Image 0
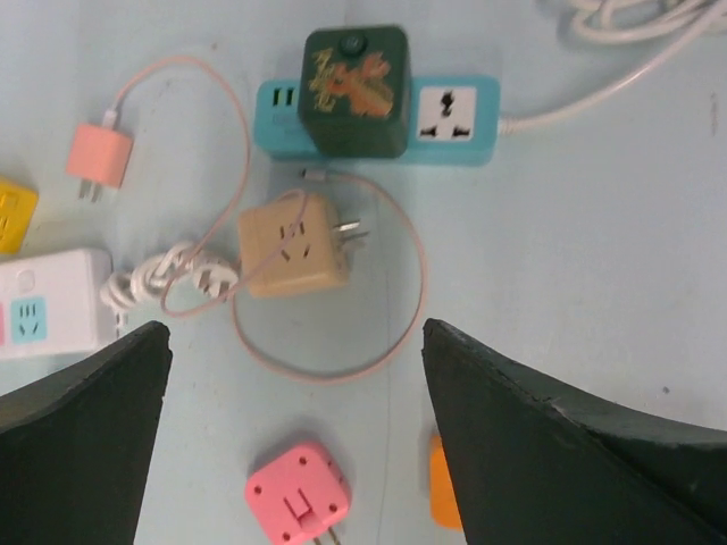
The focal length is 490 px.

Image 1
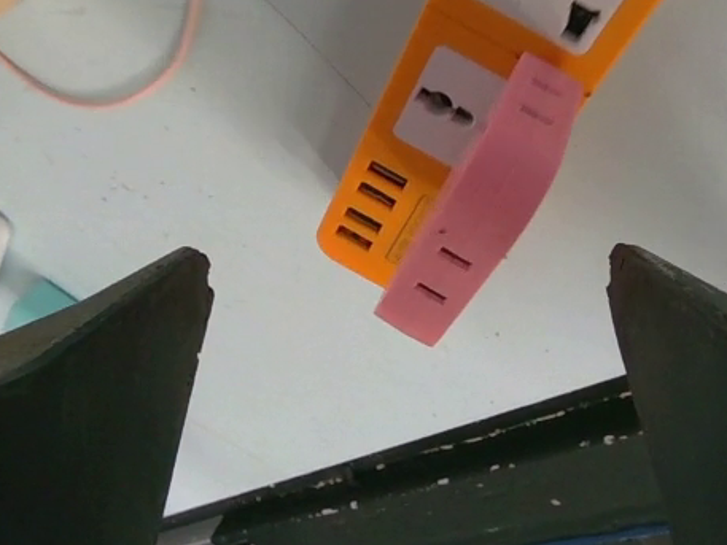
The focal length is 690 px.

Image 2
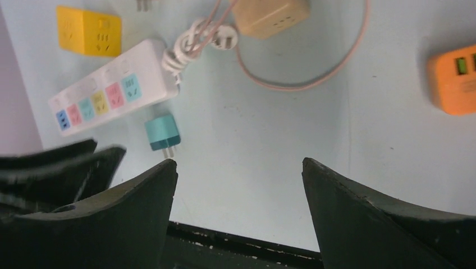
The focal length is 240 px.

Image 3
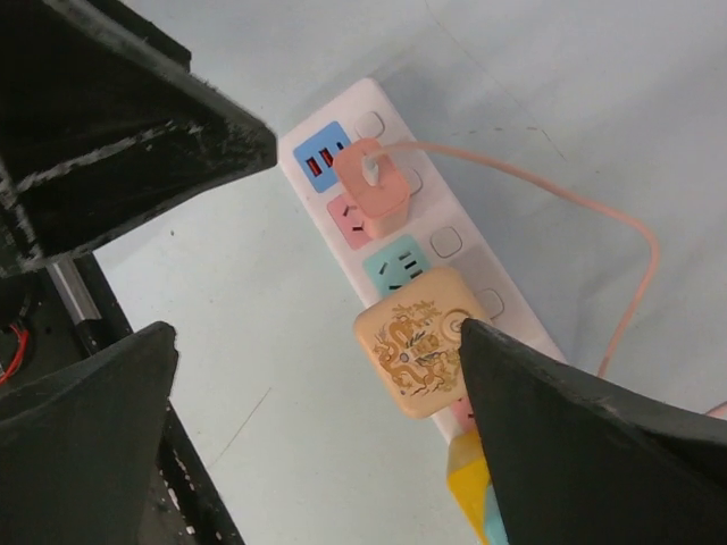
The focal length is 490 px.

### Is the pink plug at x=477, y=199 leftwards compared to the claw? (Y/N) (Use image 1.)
N

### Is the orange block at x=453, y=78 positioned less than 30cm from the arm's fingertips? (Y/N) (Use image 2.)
Y

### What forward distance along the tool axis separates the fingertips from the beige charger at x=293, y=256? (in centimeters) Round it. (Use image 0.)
The beige charger at x=293, y=256: 11cm.

